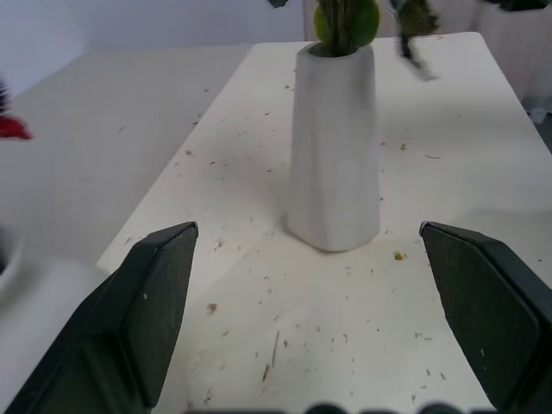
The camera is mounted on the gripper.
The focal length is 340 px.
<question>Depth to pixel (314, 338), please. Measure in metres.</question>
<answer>0.219 meters</answer>
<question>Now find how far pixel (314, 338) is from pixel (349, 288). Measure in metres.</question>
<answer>0.044 meters</answer>
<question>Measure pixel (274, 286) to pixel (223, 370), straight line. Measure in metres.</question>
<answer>0.067 meters</answer>
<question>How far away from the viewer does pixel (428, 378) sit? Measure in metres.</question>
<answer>0.193 meters</answer>
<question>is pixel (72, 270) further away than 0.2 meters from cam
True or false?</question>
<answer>false</answer>
